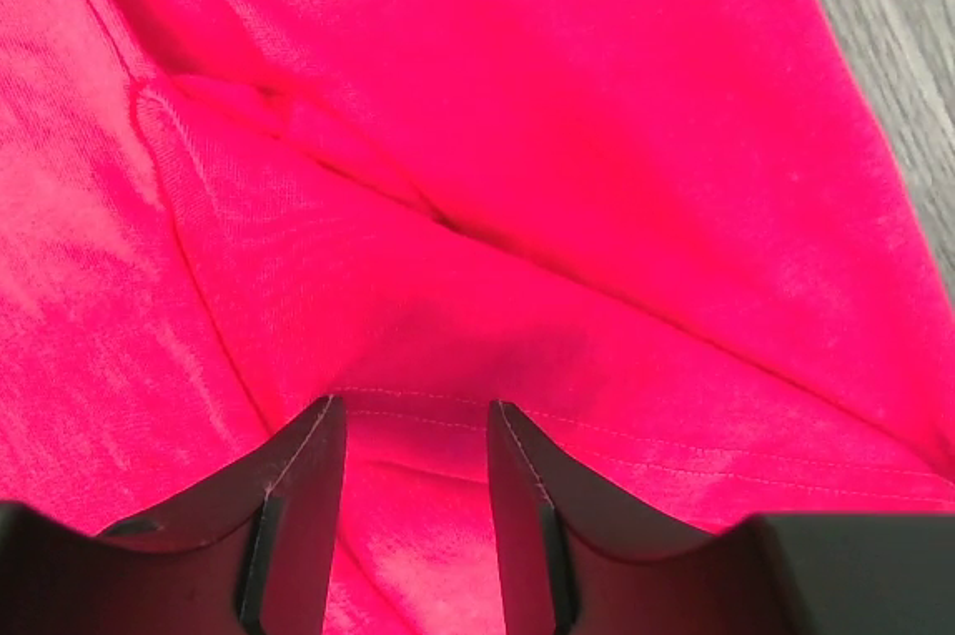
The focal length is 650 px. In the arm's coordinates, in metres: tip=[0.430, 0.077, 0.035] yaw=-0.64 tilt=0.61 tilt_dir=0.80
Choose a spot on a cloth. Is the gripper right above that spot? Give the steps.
Cloth: pixel (217, 183)
Going straight down, the gripper lands at: (410, 405)
Error right in the picture ≈ -0.040 m
Error up in the picture ≈ 0.051 m
Picture right, in the arm's axes = (cos(yaw), sin(yaw)) = (cos(-0.64), sin(-0.64)) = (0.802, -0.597)
Picture up, in the arm's axes = (-sin(yaw), cos(yaw)) = (0.597, 0.802)
Move = error right × picture right + error up × picture up = -0.040 × (0.802, -0.597) + 0.051 × (0.597, 0.802) = (-0.002, 0.065) m
Goal = tip + move = (0.430, 0.077) + (-0.002, 0.065) = (0.428, 0.142) m
Length of the move = √((-0.002)² + 0.065²) = 0.065 m
Lined up (within 0.02 m)? 0.065 ≥ 0.02, so no
